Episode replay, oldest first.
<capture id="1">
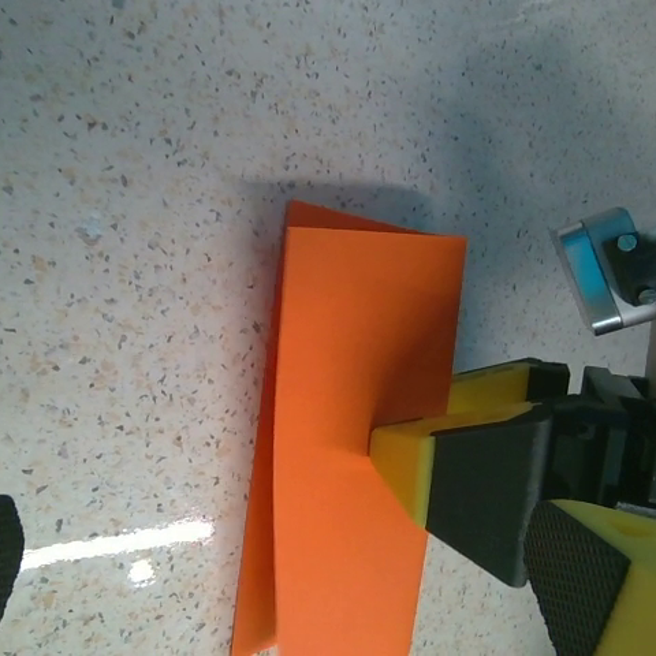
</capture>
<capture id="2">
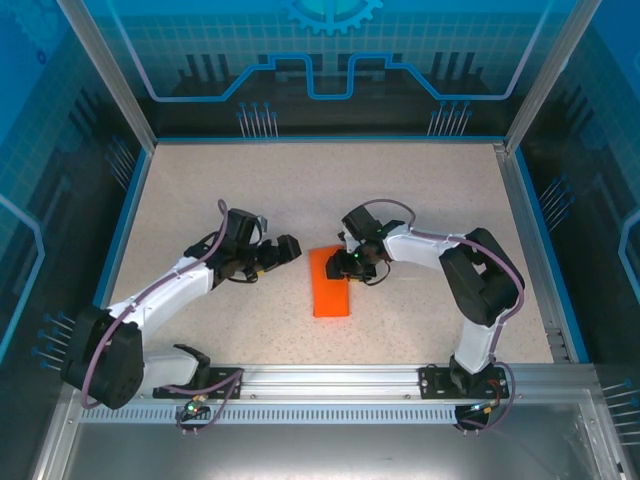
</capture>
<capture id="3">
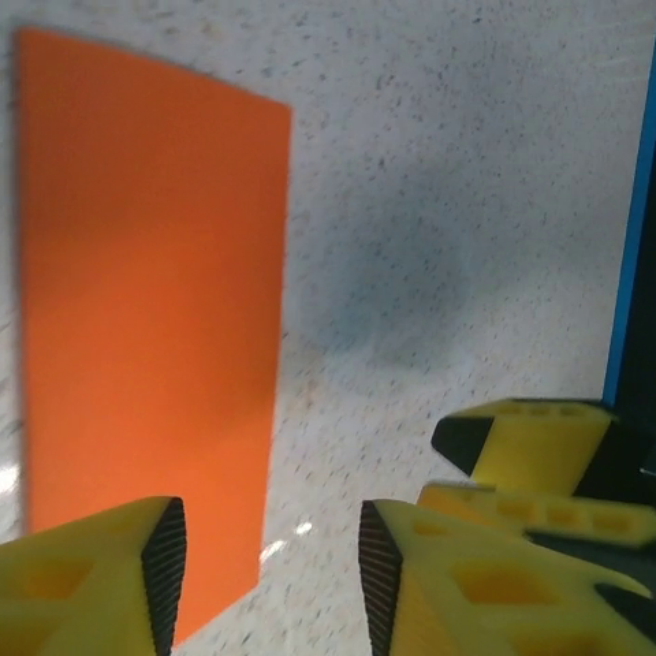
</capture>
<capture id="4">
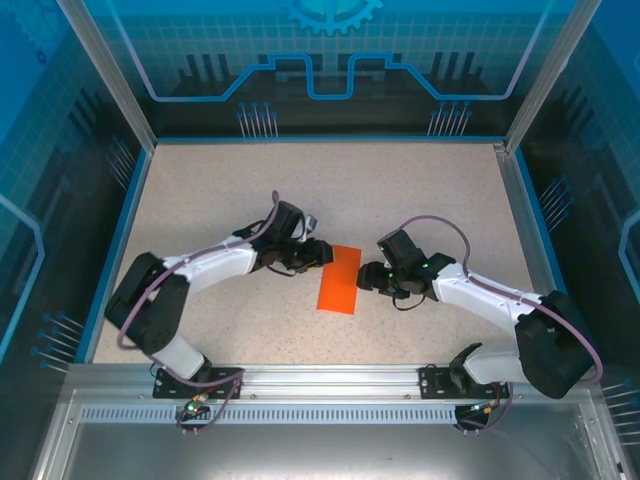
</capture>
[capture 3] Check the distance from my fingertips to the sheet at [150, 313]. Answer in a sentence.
The sheet at [150, 313] sits 8.9 cm from the gripper's fingertips.

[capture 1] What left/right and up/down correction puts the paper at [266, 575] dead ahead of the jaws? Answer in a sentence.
The end effector points straight at the paper at [266, 575] after shifting 0.3 cm to the left and 12.2 cm down.

